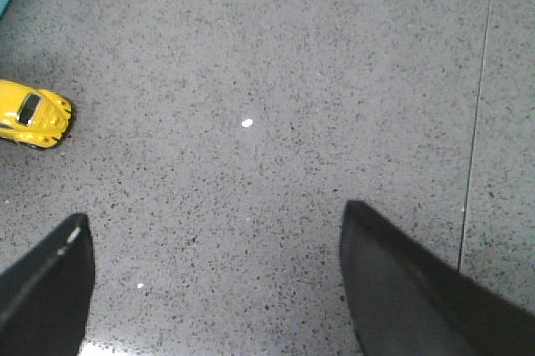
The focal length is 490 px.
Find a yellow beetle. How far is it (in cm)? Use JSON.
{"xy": [9, 110], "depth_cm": 38.2}
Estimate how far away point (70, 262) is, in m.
0.10
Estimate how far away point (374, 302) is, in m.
0.10
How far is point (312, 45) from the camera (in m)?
0.39
